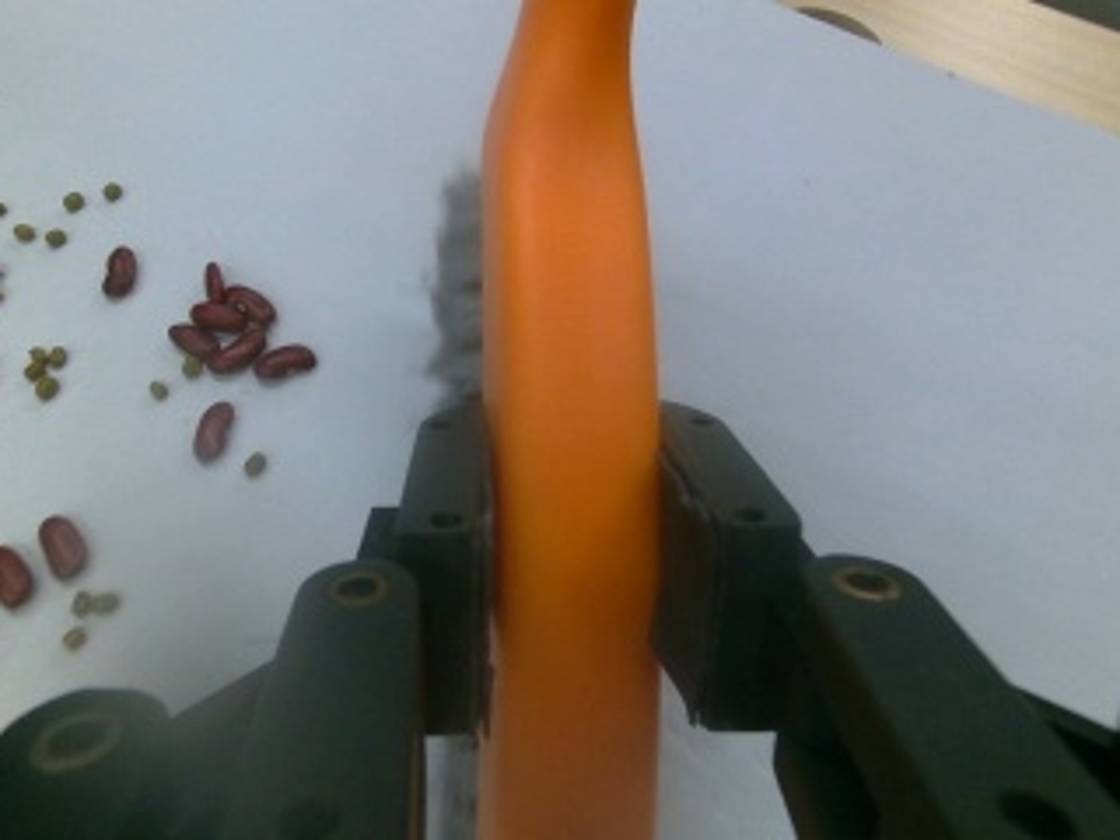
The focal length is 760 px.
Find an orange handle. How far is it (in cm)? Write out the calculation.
Pixel: (572, 344)
Opposite edges: (488, 420), (656, 420)
Size in the image = 656 - 488 = 168 px
Physical size ≈ 2.0 cm
Distance from the camera = focal length × physical size / size in the image = 760 × 2.0 / 168 = 9.0 cm
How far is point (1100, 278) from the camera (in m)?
0.234
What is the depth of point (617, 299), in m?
0.090
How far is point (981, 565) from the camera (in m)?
0.189
